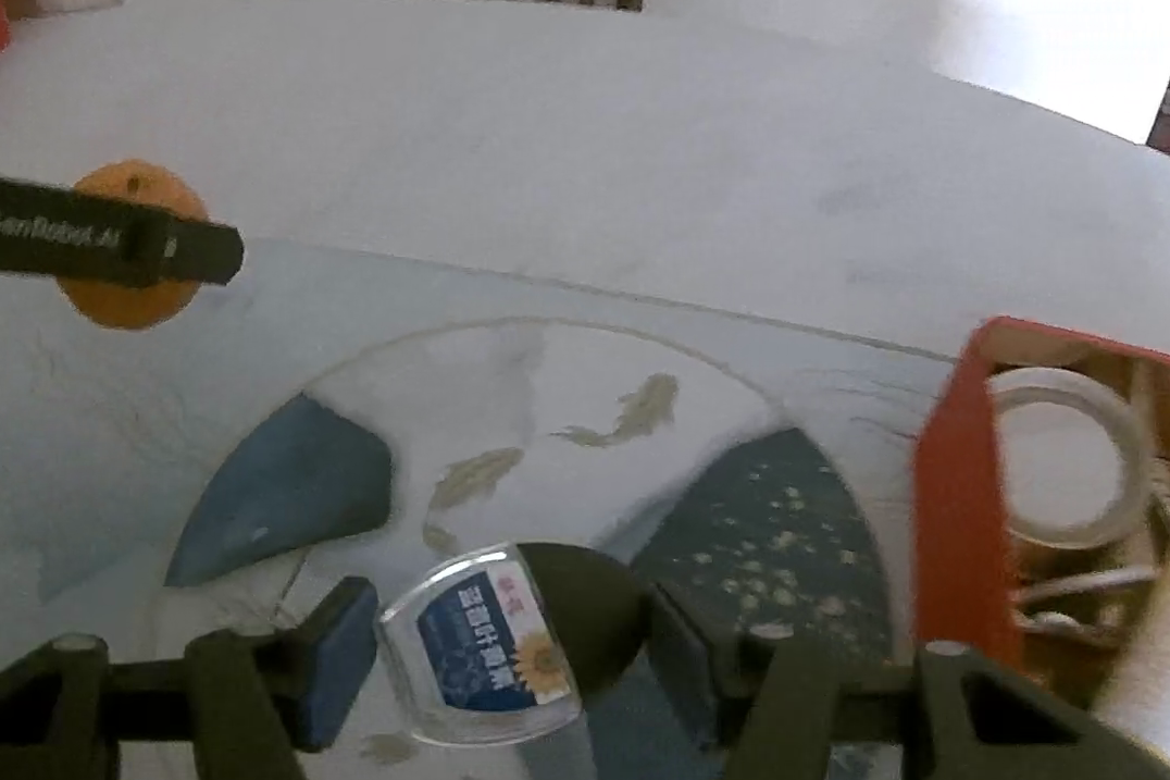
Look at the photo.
If someone denied that the tape roll near (x=1061, y=471) is nearer the camera than the blue label near (x=496, y=664), would they be wrong or right?
right
Someone told to hand over the left one of the tape roll near (x=1061, y=471) and the blue label near (x=496, y=664), as seen in this photo, gives the tape roll near (x=1061, y=471). Was that wrong?
yes
In a depth visualization where nearer surfaces are drawn brighter, which would appear darker, the tape roll near (x=1061, y=471) or the blue label near (x=496, y=664)?
the tape roll
With y measured upward from the image's bottom edge, is the y of the blue label near (x=496, y=664) less than the y of the tape roll near (x=1061, y=471)?
yes
Camera's view: is rightward or leftward the way to push the blue label near (x=496, y=664) so it ends up touching the tape roll near (x=1061, y=471)?
rightward
Relative to the open red box near (x=947, y=493), is the camera's pointing error a leftward one?
yes
